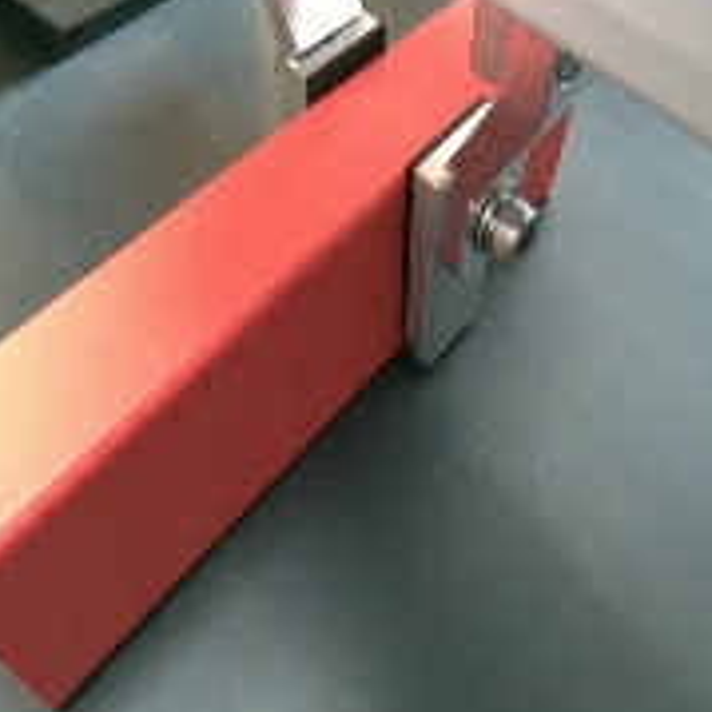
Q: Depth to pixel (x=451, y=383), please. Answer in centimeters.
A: 14.2 centimeters
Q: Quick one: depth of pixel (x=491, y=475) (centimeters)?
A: 13.0 centimeters
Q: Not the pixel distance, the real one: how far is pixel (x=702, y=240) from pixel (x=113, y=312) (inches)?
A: 5.8 inches
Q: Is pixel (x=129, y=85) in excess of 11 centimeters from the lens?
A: Yes
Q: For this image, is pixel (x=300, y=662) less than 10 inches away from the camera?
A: Yes
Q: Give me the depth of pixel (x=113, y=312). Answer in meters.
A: 0.110 meters
